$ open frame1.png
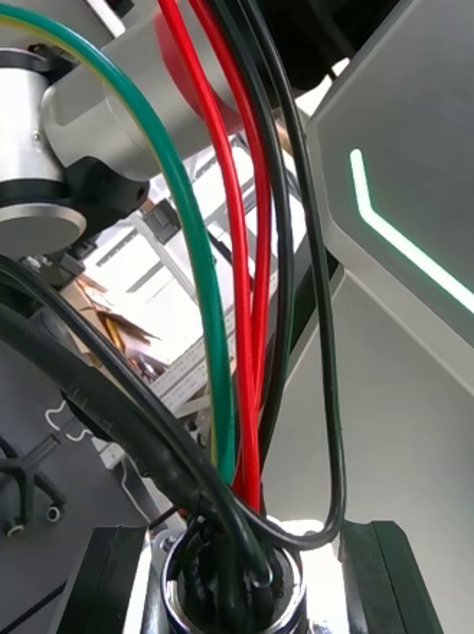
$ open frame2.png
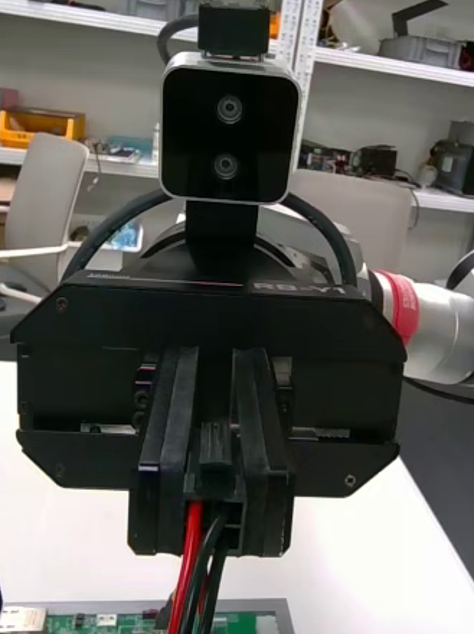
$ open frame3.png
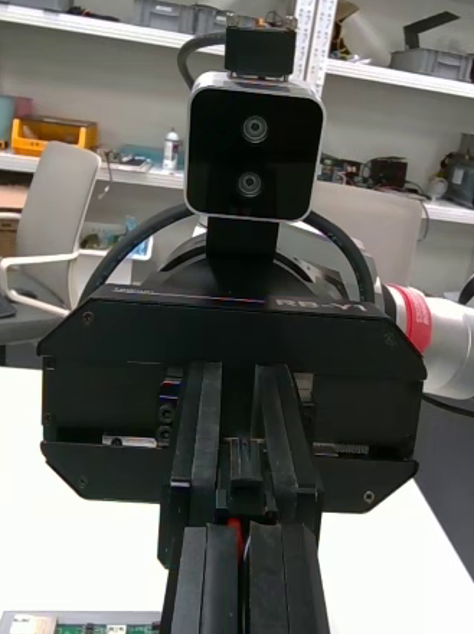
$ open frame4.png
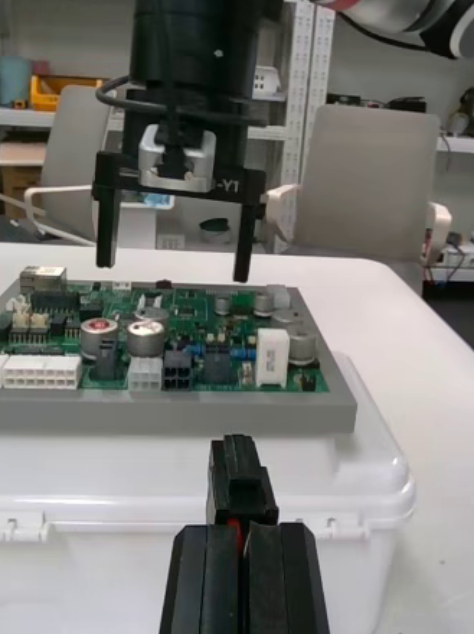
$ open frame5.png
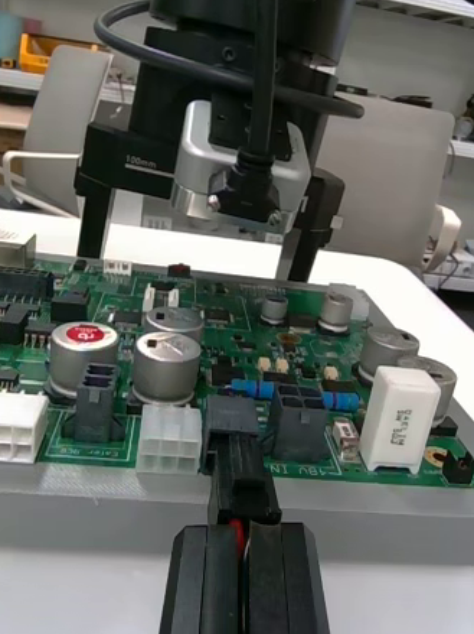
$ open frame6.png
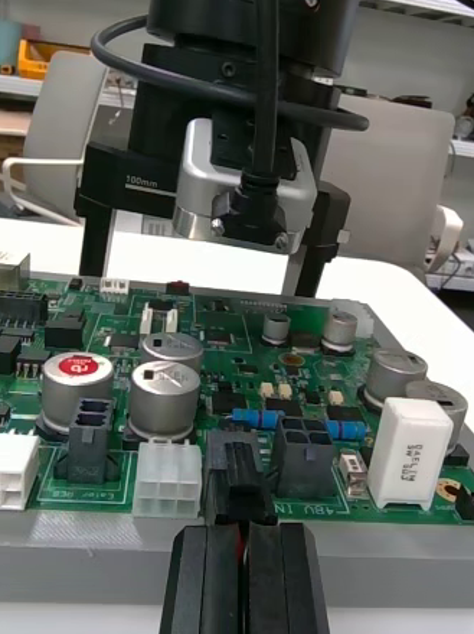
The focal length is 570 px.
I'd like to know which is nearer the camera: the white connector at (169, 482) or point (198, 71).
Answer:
The white connector at (169, 482).
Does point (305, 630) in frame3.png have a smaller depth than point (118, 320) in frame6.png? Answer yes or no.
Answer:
Yes.
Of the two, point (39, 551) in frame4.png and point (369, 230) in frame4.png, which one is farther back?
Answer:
Point (369, 230) in frame4.png.
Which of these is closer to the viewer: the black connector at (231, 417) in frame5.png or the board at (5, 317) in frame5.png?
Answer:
The black connector.
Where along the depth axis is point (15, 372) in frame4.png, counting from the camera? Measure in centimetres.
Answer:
About 25.0 cm.
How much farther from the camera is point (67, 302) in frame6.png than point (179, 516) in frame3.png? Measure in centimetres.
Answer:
11.2 cm.
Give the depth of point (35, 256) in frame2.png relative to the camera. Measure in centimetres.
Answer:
About 173.8 cm.
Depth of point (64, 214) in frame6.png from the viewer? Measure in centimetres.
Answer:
About 170.1 cm.
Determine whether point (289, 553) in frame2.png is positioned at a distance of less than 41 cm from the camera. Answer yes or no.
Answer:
No.
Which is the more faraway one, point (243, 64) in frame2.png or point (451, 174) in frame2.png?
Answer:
Point (451, 174) in frame2.png.
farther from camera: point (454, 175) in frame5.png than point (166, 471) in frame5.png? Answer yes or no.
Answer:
Yes.
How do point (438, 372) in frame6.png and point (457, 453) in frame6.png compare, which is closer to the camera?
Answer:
Point (457, 453) in frame6.png.
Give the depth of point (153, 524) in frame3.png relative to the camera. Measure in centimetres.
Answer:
About 66.9 cm.
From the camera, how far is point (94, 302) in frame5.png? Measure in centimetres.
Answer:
About 21.8 cm.
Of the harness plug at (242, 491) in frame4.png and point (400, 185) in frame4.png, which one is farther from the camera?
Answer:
Point (400, 185) in frame4.png.
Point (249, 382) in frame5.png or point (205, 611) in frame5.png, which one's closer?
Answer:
Point (205, 611) in frame5.png.
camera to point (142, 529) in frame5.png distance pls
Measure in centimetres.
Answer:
About 12.8 cm.
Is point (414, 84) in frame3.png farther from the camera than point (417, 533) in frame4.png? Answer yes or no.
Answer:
Yes.
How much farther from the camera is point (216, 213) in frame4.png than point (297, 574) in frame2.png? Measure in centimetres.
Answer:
214.6 cm.
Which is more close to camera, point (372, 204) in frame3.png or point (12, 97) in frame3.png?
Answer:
Point (372, 204) in frame3.png.
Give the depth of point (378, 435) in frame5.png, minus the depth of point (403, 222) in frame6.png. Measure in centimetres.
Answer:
-166.4 cm.
